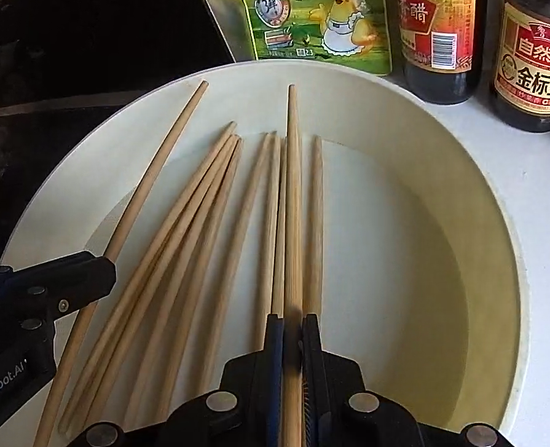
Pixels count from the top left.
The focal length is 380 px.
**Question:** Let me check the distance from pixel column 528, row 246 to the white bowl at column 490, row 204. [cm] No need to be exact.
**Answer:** 9cm

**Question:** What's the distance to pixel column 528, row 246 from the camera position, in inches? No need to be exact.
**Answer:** 8in

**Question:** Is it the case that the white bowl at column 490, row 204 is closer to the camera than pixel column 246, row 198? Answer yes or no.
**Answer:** yes

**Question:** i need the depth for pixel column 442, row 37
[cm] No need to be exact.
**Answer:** 21cm

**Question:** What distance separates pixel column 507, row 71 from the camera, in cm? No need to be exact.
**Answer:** 21cm

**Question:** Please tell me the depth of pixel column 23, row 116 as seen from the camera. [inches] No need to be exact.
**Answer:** 19in

